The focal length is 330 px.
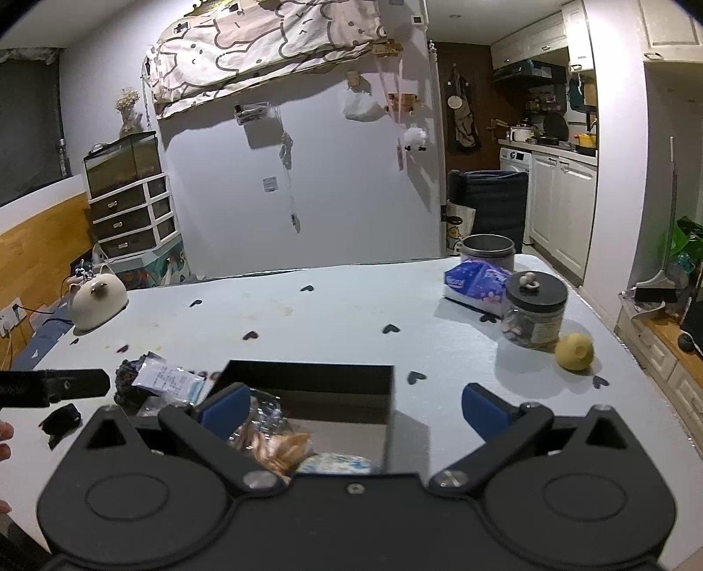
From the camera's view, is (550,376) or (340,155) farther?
(340,155)

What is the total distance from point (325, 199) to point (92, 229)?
123.7 centimetres

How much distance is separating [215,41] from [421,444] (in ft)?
4.686

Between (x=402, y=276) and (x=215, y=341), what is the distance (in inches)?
14.97

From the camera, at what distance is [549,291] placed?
398 millimetres

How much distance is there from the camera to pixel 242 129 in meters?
1.083

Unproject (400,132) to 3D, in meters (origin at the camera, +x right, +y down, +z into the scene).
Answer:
(0.152, -0.637, 1.087)

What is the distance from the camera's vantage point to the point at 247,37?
2.832 feet

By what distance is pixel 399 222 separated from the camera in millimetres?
1272

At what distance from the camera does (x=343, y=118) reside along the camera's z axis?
106.9cm

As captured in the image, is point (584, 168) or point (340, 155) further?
point (584, 168)

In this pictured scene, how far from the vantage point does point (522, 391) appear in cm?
35.4

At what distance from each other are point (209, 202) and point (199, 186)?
0.087 m

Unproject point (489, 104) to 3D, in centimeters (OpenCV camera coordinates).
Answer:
(128.9, -198.6, 260.6)

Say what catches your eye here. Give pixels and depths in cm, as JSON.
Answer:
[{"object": "metal tin", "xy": [488, 251], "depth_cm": 58.7}, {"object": "black open box", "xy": [308, 382], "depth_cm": 35.9}, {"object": "white printed packet", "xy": [169, 380], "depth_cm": 39.7}, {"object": "black-lidded jar", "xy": [534, 310], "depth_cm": 39.1}, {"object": "tissue pack", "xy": [477, 281], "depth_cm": 50.3}, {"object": "white cat-shaped ornament", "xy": [99, 299], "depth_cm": 60.6}]

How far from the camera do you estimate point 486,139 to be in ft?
9.103

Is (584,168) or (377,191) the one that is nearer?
(377,191)

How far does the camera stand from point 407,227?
4.199ft
